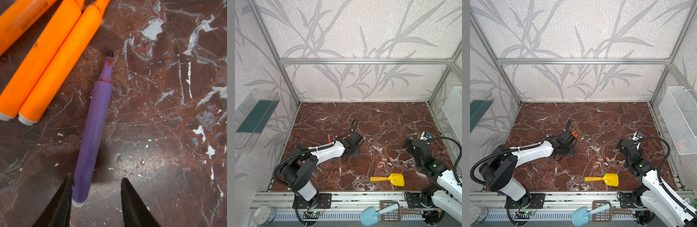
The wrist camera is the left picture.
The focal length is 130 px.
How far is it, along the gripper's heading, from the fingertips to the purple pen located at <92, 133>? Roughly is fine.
2 centimeters
